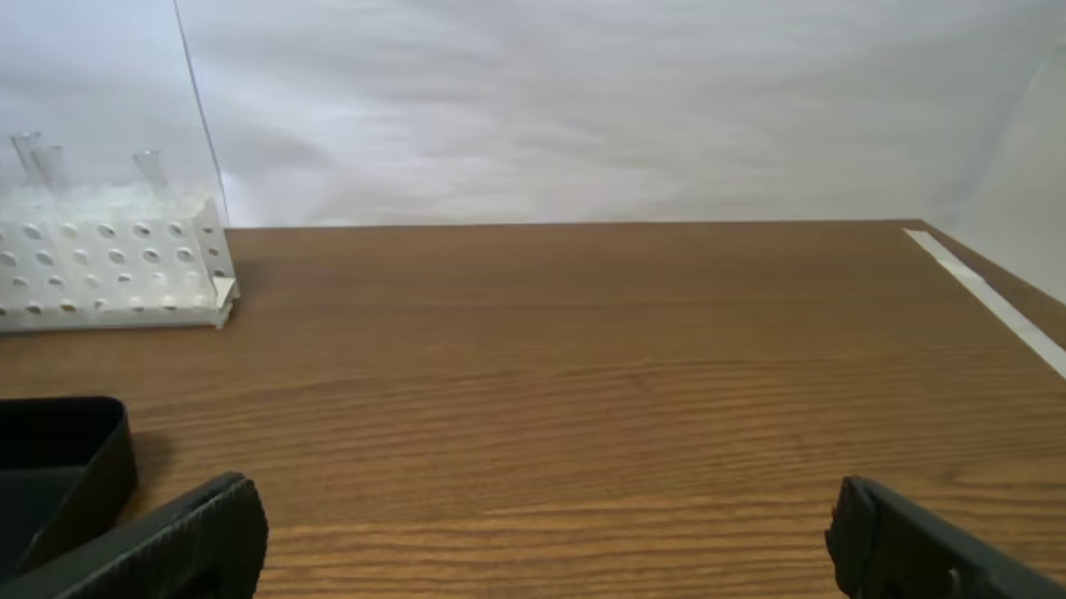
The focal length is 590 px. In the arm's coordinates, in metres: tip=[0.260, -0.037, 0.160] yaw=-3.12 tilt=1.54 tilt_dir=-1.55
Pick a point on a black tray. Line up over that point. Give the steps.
Black tray: at (53, 460)
Spot straight below the gripper: below the image
Offset right in the image ≈ -0.262 m
Offset up in the image ≈ 0.162 m
Image right, in the arm's axes = (cos(yaw), sin(yaw)) = (cos(-3.12), sin(-3.12)) = (-1.000, -0.022)
Image up, in the arm's axes = (-sin(yaw), cos(yaw)) = (0.022, -1.000)
Move = offset right · image right + offset up · image up = -0.262 · (-1.000, -0.022) + 0.162 · (0.022, -1.000) = (0.266, -0.156) m
New position = tip + move = (0.260, -0.037) + (0.266, -0.156) = (0.526, -0.193) m
Distance to move = √(0.266² + (-0.156)²) = 0.308 m
Lined up before moving (within 0.02 m)? 0.308 ≥ 0.02, so no
